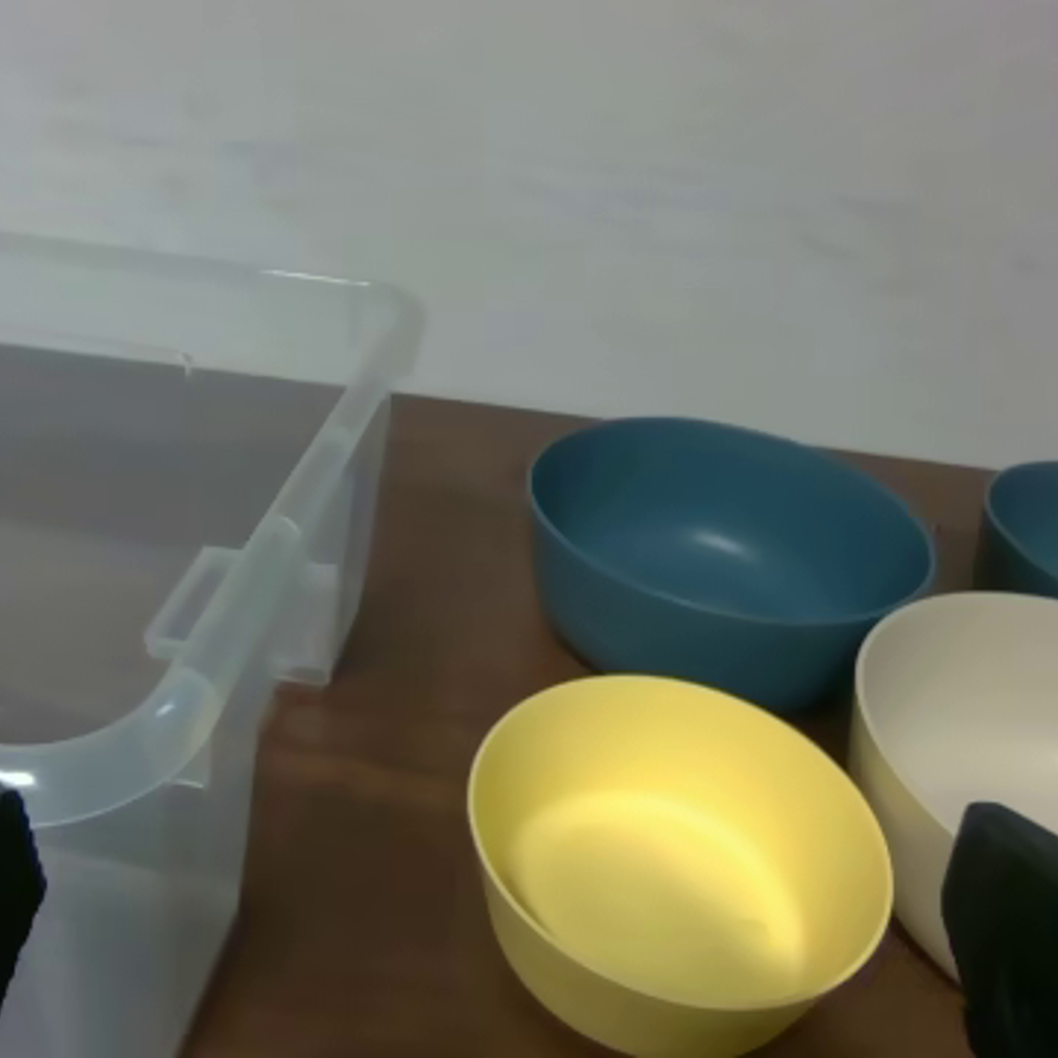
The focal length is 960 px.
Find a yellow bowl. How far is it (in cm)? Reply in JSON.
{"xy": [677, 836], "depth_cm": 31.5}
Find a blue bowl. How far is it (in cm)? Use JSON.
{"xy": [730, 553], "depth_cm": 47.5}
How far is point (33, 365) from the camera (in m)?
0.404
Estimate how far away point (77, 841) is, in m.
0.169
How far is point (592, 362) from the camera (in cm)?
60.5
